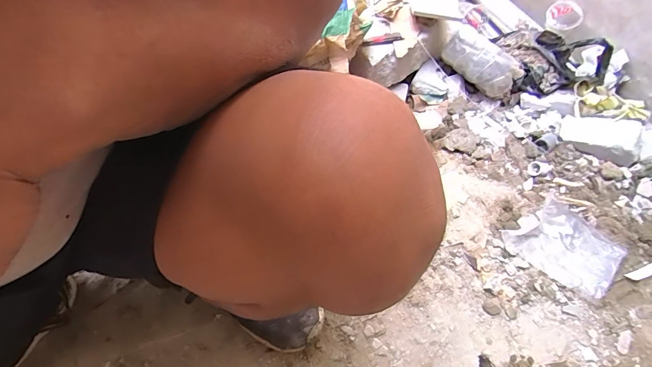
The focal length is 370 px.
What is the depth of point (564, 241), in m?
0.60
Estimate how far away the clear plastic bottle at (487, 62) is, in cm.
78.0
